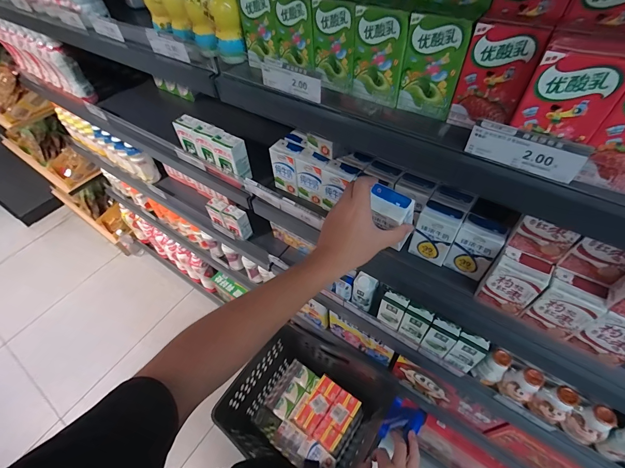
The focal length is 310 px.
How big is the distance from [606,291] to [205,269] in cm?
134.9

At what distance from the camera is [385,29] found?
0.353m

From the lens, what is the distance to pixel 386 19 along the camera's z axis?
34.5 cm

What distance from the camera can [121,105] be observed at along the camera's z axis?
1057mm

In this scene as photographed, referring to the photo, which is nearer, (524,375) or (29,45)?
(524,375)

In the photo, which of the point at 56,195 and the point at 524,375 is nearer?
the point at 524,375

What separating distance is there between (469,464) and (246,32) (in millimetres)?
1244

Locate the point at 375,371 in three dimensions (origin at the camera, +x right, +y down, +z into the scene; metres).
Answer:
(0.205, 0.447, 1.025)

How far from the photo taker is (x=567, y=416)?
23.36 inches

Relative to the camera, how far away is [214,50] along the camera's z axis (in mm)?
498

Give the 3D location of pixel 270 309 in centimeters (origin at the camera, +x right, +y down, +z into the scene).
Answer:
(-5.3, 9.6, 39.7)

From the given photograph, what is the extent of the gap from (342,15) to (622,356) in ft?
1.865

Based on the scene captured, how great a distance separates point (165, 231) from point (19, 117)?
0.672m

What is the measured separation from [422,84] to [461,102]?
0.049 metres

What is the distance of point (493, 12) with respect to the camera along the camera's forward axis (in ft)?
1.067

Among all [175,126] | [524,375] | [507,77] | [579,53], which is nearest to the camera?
[579,53]

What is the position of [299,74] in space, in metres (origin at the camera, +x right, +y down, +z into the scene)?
(-0.017, -0.211, 0.414)

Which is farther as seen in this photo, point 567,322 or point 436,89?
point 567,322

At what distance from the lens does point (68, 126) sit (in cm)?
124.4

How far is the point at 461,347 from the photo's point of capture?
2.096 feet

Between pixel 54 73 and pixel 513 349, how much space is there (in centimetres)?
147.0

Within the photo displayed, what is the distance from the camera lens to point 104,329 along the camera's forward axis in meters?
1.811

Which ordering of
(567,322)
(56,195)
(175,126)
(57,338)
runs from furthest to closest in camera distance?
(56,195) > (57,338) > (175,126) > (567,322)
